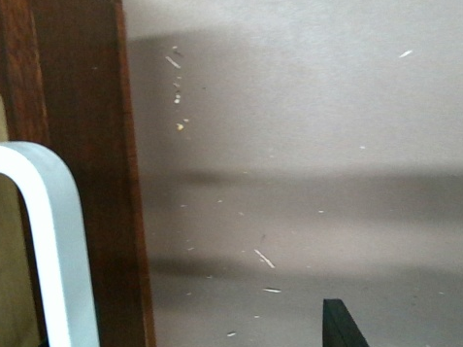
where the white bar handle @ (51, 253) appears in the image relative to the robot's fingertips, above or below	above
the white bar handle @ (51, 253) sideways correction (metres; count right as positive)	-0.039
